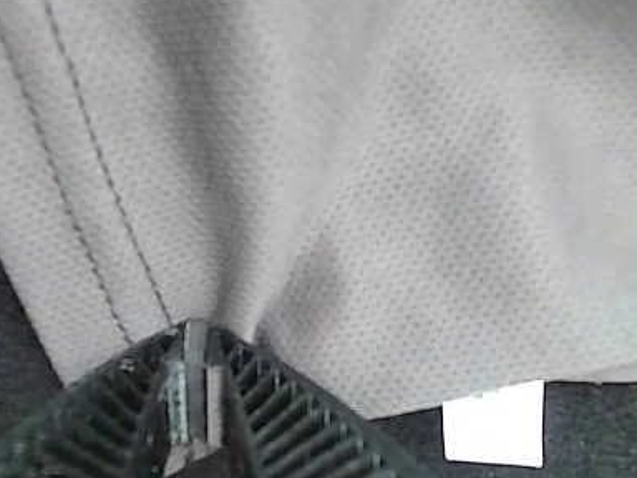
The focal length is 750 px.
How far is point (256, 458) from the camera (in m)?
0.106
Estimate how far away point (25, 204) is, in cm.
14.9
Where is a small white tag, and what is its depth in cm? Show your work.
Location: (495, 422)
Endpoints: (441, 422), (542, 425)
Size in the image = √((542 − 441)² + (425 − 422)²) = 101 px
True size ≈ 2.5 cm
Depth = focal length × true size ÷ size in the image = 750 × 2.5 ÷ 101 = 18.6 cm
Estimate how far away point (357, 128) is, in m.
0.156
